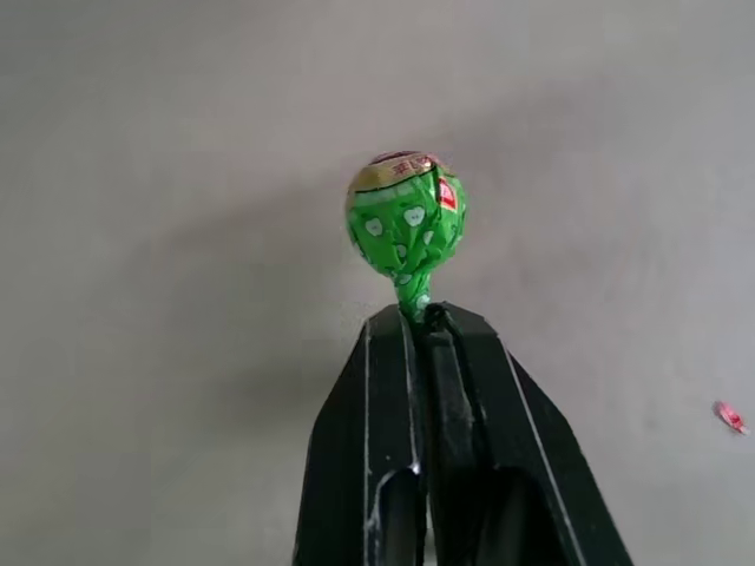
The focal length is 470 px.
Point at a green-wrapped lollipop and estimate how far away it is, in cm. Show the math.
Location: (407, 201)
Endpoints: (376, 270), (432, 156)
Size in the image = √((432 - 376)² + (270 - 156)²) = 127 px
Real size ≈ 2.5 cm
Distance = focal length · real size / size in the image = 470 · 2.5 / 127 = 9.3 cm
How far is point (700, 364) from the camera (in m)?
0.120
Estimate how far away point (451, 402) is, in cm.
6.5
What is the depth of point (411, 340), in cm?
7.9
